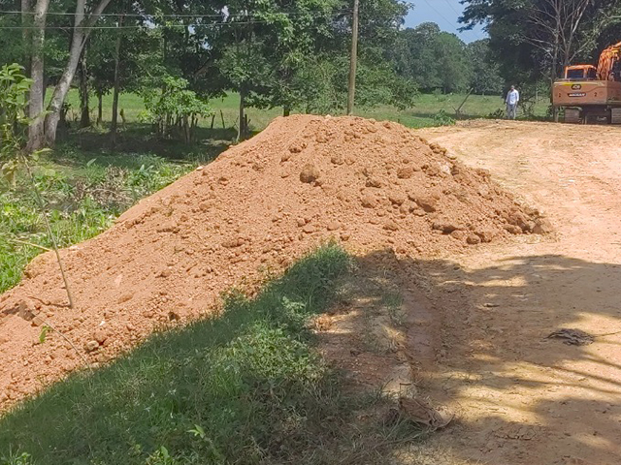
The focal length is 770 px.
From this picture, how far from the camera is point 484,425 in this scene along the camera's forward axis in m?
4.31

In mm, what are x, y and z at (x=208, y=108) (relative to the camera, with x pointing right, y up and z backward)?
(-3431, 4158, -26123)

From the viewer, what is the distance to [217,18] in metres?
27.2

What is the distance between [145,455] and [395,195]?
5.90 meters

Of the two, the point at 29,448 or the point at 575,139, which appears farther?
the point at 575,139

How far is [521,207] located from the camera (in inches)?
391

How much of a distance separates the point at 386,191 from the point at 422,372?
4.34 meters

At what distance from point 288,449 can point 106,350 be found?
12.7ft

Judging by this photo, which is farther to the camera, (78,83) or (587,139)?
(78,83)

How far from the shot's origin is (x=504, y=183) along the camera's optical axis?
498 inches

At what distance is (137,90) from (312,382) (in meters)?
24.7

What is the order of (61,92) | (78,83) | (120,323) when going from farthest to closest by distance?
(78,83), (61,92), (120,323)

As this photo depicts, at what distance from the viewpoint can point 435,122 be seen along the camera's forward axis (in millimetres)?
28836

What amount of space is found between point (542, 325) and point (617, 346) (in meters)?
0.65

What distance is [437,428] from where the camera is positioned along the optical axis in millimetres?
4245

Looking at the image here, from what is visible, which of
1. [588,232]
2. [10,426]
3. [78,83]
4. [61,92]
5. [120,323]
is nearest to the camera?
[10,426]

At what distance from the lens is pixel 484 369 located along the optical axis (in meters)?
5.22

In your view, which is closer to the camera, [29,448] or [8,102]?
[29,448]

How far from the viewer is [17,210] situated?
14267 mm

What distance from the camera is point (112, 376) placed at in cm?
521

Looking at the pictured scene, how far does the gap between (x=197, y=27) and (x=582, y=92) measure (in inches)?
544

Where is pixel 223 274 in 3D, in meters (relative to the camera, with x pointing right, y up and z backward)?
(-0.89, -0.43, -7.96)

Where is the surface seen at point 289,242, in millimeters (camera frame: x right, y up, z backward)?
(-217, -106, -8107)
